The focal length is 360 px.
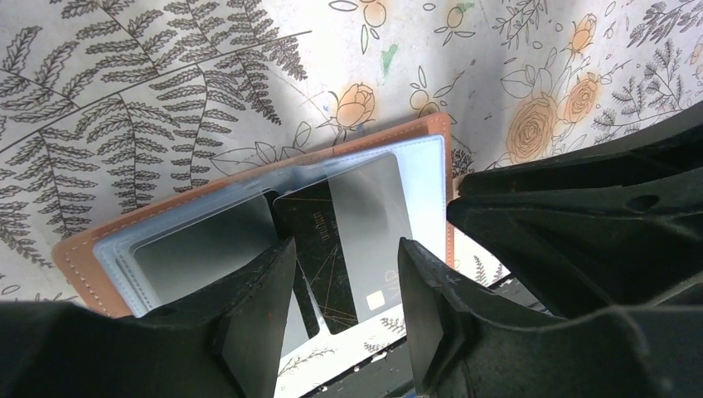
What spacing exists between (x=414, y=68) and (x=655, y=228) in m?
0.104

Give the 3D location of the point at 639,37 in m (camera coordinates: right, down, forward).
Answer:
(0.174, -0.100, 0.214)

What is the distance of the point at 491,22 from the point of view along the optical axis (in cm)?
16.0

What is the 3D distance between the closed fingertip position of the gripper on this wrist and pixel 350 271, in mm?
25

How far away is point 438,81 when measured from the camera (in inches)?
6.32

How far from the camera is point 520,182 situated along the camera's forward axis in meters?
0.168

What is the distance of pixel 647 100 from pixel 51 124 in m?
0.331

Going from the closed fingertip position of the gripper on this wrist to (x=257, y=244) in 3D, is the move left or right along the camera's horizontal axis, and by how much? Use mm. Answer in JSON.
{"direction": "left", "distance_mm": 36}

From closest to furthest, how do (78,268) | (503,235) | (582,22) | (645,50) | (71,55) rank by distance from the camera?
(71,55), (78,268), (503,235), (582,22), (645,50)

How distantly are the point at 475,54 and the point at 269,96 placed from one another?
98 mm

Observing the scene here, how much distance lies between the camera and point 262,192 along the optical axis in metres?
0.135

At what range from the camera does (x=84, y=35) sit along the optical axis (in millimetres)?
99

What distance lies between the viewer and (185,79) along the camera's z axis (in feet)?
0.377

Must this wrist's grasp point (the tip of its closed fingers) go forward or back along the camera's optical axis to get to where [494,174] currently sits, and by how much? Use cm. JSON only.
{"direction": "forward", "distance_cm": 2.4}

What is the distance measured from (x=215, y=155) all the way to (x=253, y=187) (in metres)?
0.018

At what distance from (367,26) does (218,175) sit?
0.261ft

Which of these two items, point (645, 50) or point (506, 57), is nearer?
point (506, 57)

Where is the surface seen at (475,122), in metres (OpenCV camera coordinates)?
(0.062, -0.041, 0.181)

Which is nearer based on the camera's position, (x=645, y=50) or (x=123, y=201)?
(x=123, y=201)

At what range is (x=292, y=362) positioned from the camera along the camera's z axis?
0.193 meters

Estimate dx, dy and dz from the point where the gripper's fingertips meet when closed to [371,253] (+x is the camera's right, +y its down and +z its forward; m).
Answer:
(0.011, 0.005, 0.022)

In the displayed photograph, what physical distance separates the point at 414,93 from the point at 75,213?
136 millimetres

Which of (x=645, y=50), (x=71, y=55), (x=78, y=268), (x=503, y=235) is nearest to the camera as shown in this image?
(x=71, y=55)

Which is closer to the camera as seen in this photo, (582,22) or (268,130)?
(268,130)

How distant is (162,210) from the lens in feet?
0.419

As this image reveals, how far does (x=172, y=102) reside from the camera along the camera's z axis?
4.56 inches

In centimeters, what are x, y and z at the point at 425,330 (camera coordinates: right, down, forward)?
(1.9, 3.4, 9.4)
